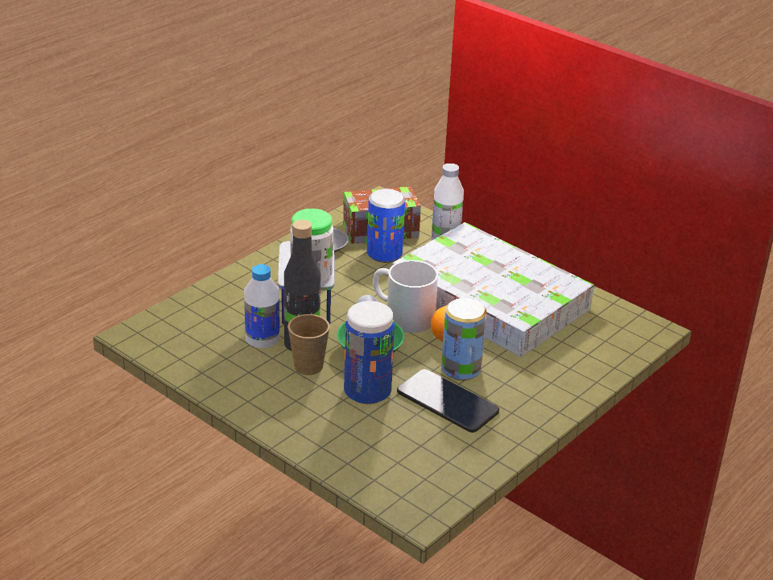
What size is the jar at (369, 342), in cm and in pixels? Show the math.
Physical span ≈ 16.2 cm
Opposite edges: (368, 403), (370, 301)
Apparent span = √((370 − 368)² + (403 − 301)²) = 102 px
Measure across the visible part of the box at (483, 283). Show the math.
Physical span ≈ 30.5 cm
Opposite edges: (416, 250), (566, 325)
Apparent span = √((566 − 416)² + (325 − 250)²) = 168 px
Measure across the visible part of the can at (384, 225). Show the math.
Physical span ≈ 6.4 cm
Opposite edges: (368, 225), (403, 226)
Apparent span = √((403 − 368)² + (226 − 225)²) = 35 px
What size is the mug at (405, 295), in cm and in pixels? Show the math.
Physical span ≈ 12.3 cm
Opposite edges: (405, 261), (405, 332)
Apparent span = 332 − 261 = 71 px
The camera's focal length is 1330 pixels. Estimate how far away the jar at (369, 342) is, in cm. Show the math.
Depth = focal length × physical span / apparent span = 1330 × 16.2 / 102 = 211.2 cm
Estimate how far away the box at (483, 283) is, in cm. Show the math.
Depth = focal length × physical span / apparent span = 1330 × 30.5 / 168 = 241.5 cm
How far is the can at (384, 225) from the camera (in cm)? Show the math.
Depth = focal length × physical span / apparent span = 1330 × 6.4 / 35 = 243.2 cm
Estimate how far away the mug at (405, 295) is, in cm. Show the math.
Depth = focal length × physical span / apparent span = 1330 × 12.3 / 71 = 230.4 cm
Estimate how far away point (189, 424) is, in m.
3.354
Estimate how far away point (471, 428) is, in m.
2.050
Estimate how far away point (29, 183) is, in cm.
433.3
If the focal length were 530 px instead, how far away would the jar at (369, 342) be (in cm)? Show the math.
Depth = focal length × physical span / apparent span = 530 × 16.2 / 102 = 84.2 cm
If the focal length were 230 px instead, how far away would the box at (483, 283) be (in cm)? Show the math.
Depth = focal length × physical span / apparent span = 230 × 30.5 / 168 = 41.8 cm
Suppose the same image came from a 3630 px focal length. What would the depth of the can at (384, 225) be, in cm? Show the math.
Depth = focal length × physical span / apparent span = 3630 × 6.4 / 35 = 663.8 cm
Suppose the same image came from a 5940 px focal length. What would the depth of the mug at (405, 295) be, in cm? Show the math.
Depth = focal length × physical span / apparent span = 5940 × 12.3 / 71 = 1029.0 cm
